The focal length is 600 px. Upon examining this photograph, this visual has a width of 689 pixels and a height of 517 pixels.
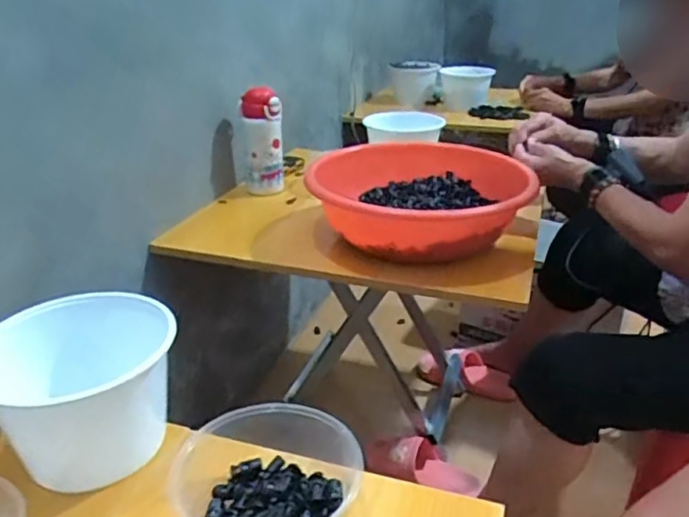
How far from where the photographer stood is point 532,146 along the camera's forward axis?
1.018 metres

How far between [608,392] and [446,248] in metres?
0.304

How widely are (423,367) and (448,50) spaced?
169.7 centimetres

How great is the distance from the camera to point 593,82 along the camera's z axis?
1.791m

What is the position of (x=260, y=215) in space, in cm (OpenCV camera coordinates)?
(-15.6, -7.9, 111.4)

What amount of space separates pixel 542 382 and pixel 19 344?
0.674 metres

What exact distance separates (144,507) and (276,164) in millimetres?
755

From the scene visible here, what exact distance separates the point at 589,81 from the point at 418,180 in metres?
1.047

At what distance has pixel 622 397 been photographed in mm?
839

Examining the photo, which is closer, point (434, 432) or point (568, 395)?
point (568, 395)

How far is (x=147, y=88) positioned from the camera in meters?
1.139

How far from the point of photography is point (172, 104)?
114.4 centimetres

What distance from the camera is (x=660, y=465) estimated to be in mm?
883

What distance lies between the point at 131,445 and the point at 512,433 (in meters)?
0.506

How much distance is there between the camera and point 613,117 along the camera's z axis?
5.486 ft

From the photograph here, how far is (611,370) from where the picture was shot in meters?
0.841

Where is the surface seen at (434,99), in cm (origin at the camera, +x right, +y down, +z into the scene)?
(28.1, -49.5, 186.8)

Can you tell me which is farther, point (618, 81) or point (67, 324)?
point (618, 81)

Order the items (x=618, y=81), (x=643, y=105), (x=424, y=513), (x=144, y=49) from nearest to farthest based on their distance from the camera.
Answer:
(x=424, y=513) < (x=144, y=49) < (x=643, y=105) < (x=618, y=81)

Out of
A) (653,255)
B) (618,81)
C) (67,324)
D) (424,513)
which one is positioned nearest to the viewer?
(424,513)

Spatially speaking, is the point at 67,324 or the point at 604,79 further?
the point at 604,79

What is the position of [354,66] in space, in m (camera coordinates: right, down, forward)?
(0.027, -0.532, 1.664)

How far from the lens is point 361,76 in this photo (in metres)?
1.704
